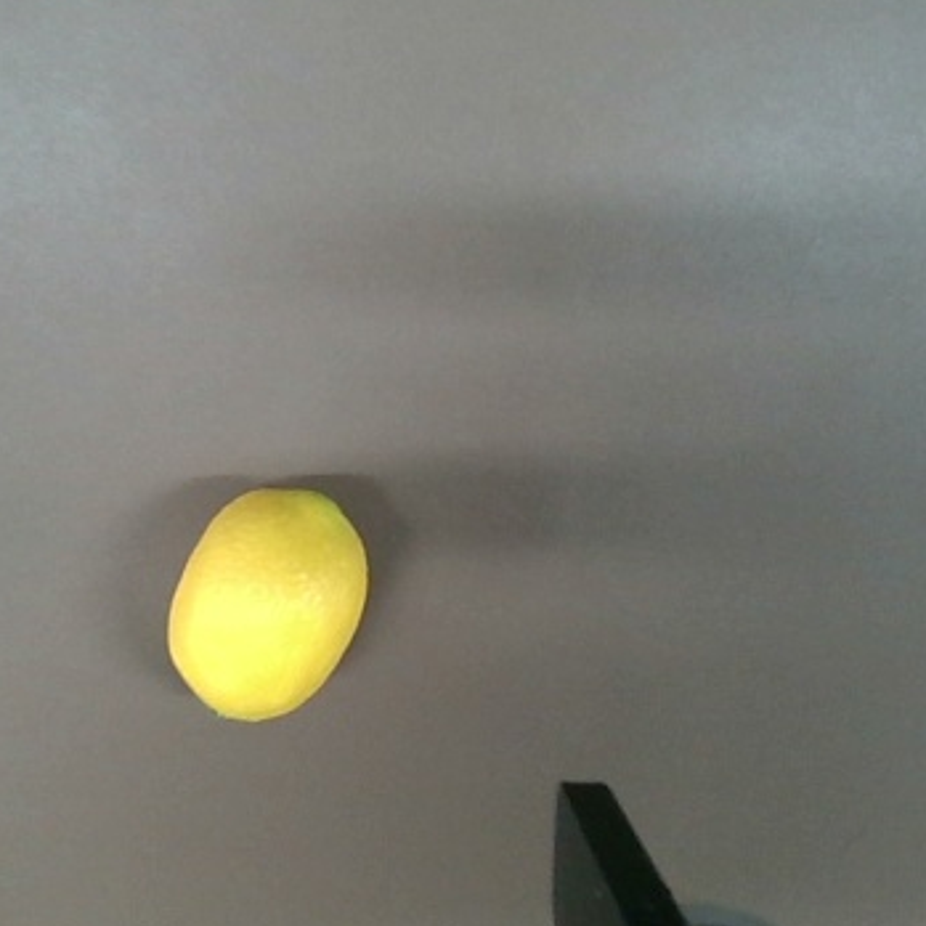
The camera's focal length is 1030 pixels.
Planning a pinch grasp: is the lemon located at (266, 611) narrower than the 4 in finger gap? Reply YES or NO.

YES

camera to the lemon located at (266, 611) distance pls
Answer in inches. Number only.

12.9

